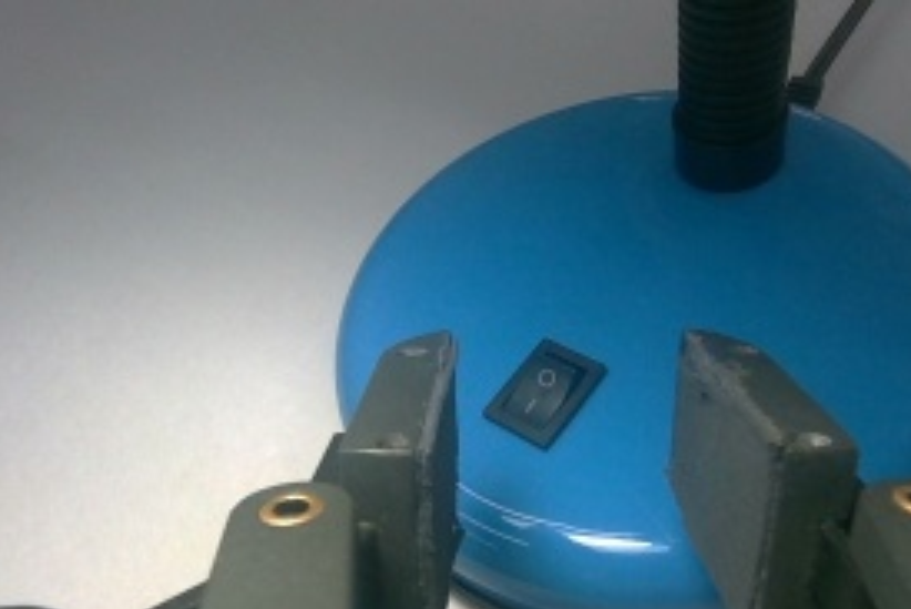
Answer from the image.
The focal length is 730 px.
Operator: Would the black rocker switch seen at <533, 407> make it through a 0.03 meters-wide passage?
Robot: yes
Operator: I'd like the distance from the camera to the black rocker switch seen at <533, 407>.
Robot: 0.137 meters
